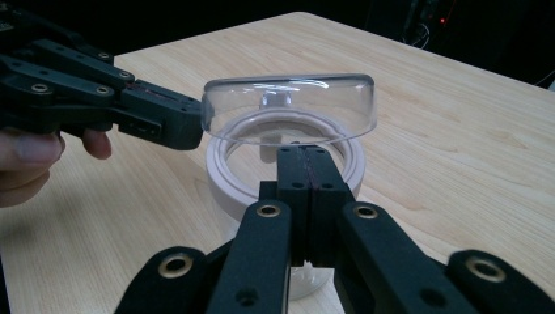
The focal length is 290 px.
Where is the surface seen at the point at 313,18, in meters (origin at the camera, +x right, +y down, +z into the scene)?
(0.079, -0.298, 0.612)

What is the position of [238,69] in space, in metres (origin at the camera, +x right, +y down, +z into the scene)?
(-0.056, -0.128, 0.420)

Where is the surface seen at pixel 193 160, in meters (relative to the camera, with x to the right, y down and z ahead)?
(-0.080, 0.003, 0.271)

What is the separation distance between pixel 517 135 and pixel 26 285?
0.457 meters

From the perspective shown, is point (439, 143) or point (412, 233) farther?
point (439, 143)

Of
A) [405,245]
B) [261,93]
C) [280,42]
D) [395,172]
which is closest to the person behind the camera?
[405,245]

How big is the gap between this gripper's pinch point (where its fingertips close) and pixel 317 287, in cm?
10.4

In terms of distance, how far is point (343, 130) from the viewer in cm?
10.5

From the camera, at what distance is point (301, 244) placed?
81mm

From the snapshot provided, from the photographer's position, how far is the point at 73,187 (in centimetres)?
24.3

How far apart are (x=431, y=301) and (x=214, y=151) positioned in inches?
4.44

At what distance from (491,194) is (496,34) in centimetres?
145.8

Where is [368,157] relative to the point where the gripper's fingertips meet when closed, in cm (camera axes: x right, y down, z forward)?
(8.1, -0.6, 16.7)

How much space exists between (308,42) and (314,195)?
0.482 metres

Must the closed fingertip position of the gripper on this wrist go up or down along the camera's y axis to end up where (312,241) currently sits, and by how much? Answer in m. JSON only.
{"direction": "down", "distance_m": 0.018}

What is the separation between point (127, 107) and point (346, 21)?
1.530 m

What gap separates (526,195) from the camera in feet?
0.805

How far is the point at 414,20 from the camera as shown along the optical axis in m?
1.565

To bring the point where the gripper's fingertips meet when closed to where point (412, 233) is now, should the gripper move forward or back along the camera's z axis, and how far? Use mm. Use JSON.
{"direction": "forward", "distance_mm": 102}

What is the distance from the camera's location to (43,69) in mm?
124

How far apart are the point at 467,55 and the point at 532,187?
1519 millimetres

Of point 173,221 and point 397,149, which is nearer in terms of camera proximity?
point 173,221

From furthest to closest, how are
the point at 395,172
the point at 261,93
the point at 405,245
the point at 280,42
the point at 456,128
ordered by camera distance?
the point at 280,42 > the point at 456,128 > the point at 395,172 > the point at 261,93 > the point at 405,245

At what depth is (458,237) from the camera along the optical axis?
0.213 meters

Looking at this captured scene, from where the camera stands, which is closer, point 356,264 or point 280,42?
point 356,264

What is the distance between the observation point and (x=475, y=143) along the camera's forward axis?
0.299 m

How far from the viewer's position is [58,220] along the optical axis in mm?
218
